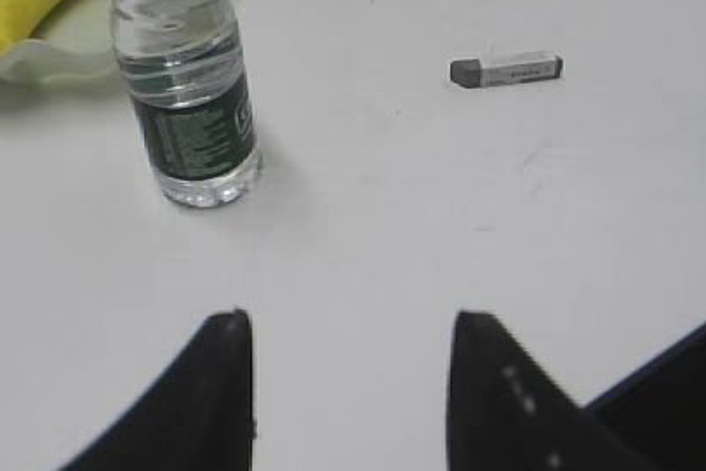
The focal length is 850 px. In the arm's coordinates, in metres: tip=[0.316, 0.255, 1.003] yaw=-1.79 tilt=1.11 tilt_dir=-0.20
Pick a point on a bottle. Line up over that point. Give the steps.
Bottle: at (185, 63)
Where the gripper would land: below the image
Gap right in the image ≈ -0.074 m
Gap up in the image ≈ 0.227 m
Image right, in the arm's axes = (cos(yaw), sin(yaw)) = (cos(-1.79), sin(-1.79)) = (-0.217, -0.976)
Image up, in the arm's axes = (-sin(yaw), cos(yaw)) = (0.976, -0.217)
Move = gap right × image right + gap up × image up = -0.074 × (-0.217, -0.976) + 0.227 × (0.976, -0.217) = (0.238, 0.023) m
Goal = tip + move = (0.316, 0.255) + (0.238, 0.023) = (0.554, 0.278) m
Length of the move = √(0.238² + 0.023²) = 0.239 m
Lined up before moving (within 0.02 m)? 0.239 ≥ 0.02, so no
